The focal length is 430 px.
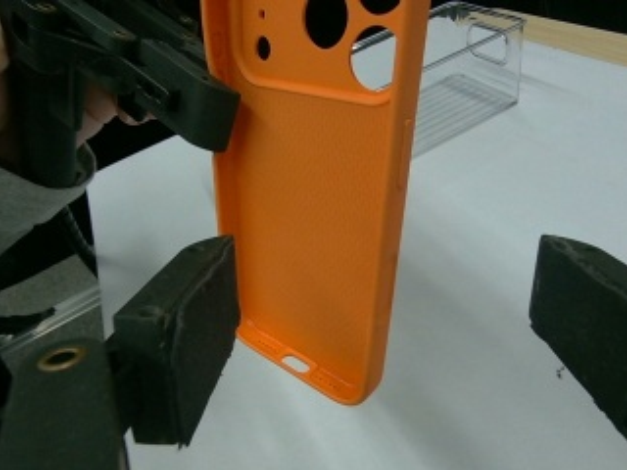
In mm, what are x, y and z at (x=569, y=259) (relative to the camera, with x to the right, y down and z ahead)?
(52, 5, 82)

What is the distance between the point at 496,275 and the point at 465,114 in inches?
7.51

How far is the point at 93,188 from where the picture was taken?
47.7 centimetres

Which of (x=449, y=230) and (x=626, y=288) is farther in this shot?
(x=449, y=230)

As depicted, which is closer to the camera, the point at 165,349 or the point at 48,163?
the point at 165,349

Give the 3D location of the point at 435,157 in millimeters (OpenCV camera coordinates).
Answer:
(103, -65, 351)

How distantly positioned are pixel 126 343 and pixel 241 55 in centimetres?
13.9

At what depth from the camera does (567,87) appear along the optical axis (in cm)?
37.1

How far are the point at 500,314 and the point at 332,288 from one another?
0.390 feet

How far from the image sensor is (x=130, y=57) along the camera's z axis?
18.6cm

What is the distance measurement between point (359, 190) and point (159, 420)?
101 millimetres

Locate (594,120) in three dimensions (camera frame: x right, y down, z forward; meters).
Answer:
(0.229, -0.094, 0.328)

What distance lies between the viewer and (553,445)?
0.594 feet

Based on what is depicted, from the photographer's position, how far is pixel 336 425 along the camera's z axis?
21.8 centimetres

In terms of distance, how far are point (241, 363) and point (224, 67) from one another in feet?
0.558

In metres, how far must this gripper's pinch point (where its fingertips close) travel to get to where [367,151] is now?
0.049

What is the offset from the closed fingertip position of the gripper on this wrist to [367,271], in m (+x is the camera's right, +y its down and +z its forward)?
(0.002, 0.005, 0.045)

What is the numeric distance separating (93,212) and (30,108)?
0.224 metres

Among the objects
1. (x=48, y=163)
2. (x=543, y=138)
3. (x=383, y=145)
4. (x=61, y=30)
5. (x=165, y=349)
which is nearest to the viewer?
(x=165, y=349)

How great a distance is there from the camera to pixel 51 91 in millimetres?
221

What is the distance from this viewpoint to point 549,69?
0.398 meters

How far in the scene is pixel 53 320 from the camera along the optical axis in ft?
3.773

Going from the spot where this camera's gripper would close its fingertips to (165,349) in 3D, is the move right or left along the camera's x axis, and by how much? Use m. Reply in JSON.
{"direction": "left", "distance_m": 0.040}

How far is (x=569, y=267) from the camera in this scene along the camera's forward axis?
3.22 inches

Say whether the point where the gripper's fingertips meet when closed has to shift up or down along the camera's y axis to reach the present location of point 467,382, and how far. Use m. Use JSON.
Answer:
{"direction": "down", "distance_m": 0.068}

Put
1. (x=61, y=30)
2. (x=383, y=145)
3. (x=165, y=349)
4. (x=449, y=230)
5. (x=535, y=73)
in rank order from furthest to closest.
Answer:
(x=535, y=73)
(x=449, y=230)
(x=61, y=30)
(x=383, y=145)
(x=165, y=349)

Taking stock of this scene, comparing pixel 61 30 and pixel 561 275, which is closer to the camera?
pixel 561 275
